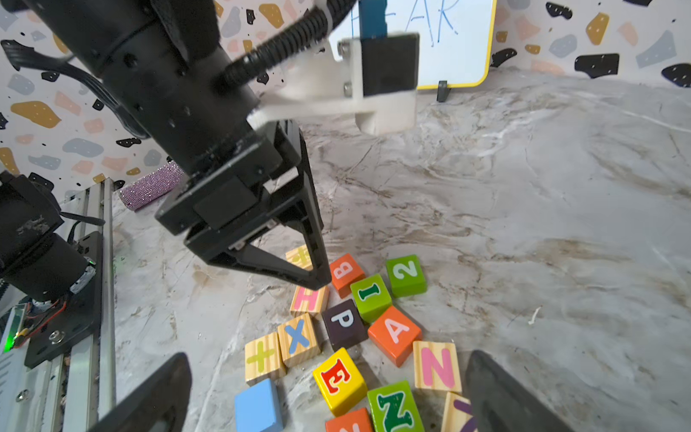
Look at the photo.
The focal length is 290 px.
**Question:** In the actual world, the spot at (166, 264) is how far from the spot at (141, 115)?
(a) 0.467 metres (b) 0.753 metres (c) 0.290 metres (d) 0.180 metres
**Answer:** c

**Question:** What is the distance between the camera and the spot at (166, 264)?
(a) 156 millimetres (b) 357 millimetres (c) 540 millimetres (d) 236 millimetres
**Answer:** b

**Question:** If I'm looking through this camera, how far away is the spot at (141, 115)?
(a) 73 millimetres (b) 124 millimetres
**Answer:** b

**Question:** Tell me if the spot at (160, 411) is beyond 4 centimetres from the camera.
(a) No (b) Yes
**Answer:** b

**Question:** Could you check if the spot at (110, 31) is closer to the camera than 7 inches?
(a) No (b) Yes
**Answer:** b

